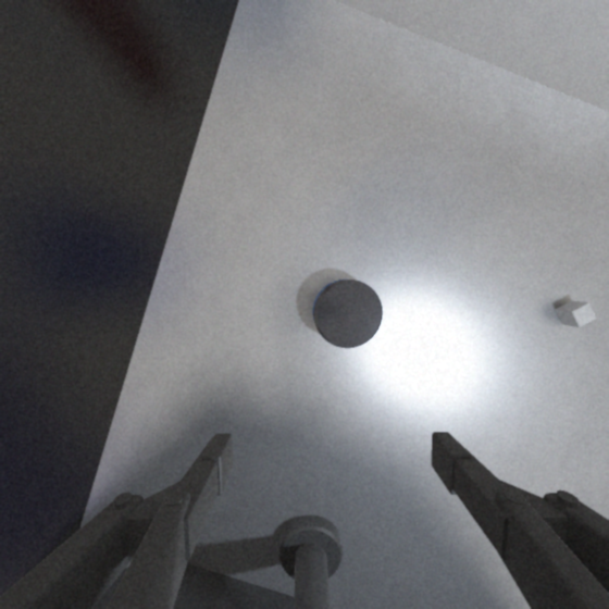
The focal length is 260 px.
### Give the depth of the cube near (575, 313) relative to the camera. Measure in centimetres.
32.8

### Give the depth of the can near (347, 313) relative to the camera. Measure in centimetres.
31.5

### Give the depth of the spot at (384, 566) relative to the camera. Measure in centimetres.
39.0

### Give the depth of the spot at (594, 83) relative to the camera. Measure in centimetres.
54.8

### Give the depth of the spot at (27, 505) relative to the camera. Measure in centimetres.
109.4

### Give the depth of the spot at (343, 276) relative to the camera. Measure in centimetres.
34.6

